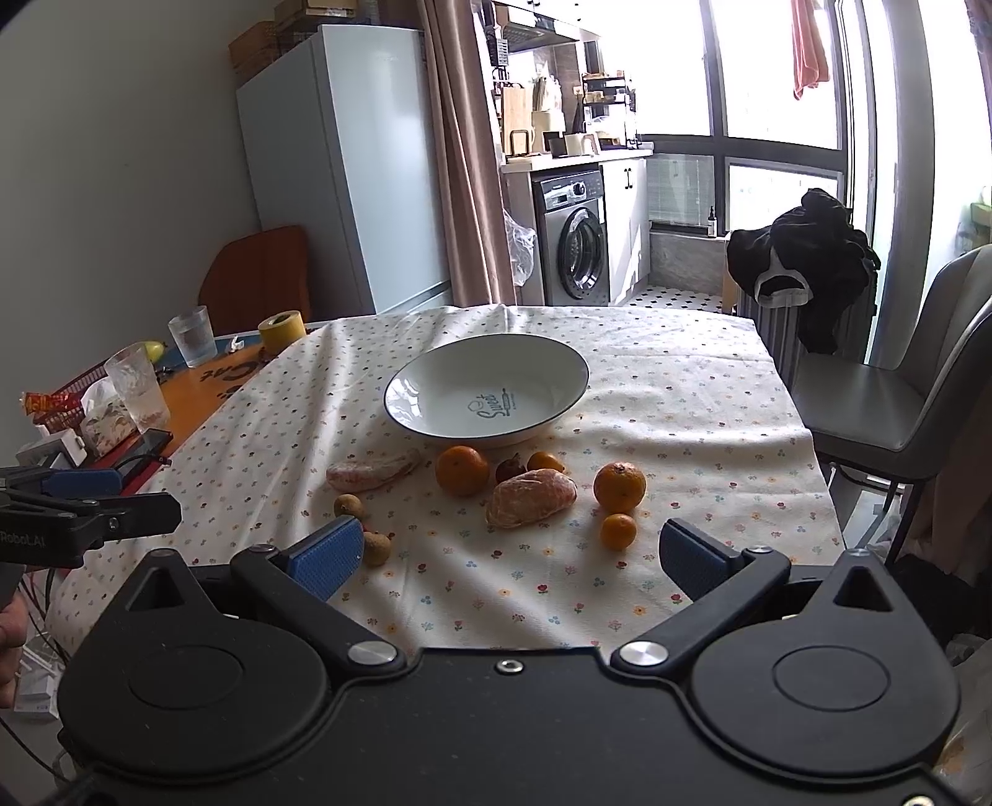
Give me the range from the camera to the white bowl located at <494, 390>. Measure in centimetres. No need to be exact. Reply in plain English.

The distance from the camera to the white bowl located at <494, 390> comes out to 50 cm.

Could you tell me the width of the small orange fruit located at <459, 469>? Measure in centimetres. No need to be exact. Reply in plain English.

For the small orange fruit located at <459, 469>, the width is 4 cm.

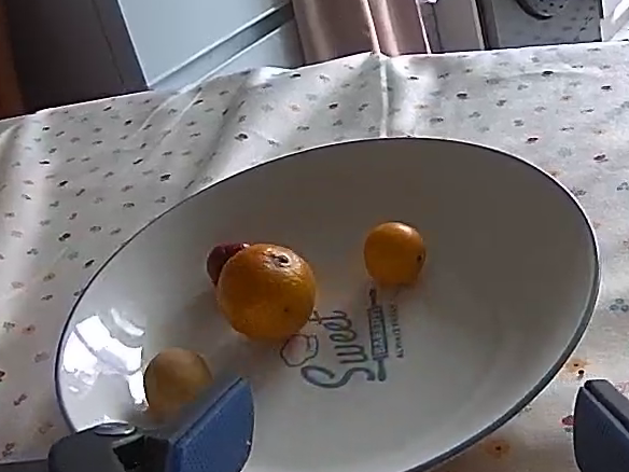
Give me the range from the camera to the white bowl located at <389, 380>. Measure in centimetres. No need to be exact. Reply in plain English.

The distance from the camera to the white bowl located at <389, 380> comes out to 29 cm.

